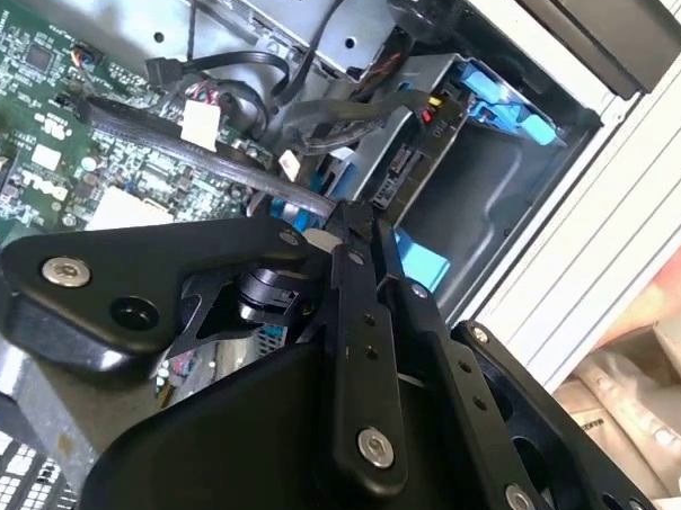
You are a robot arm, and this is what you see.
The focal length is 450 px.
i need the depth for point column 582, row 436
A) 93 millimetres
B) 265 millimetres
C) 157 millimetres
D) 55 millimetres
A
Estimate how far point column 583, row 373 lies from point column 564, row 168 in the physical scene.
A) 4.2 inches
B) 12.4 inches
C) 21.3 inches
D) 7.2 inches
C
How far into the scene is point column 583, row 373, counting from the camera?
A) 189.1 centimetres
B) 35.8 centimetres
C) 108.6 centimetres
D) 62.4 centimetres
D
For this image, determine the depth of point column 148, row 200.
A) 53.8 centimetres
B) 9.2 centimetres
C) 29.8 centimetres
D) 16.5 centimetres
C
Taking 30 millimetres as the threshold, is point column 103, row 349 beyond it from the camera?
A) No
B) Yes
B
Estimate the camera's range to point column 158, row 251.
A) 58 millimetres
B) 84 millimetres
B
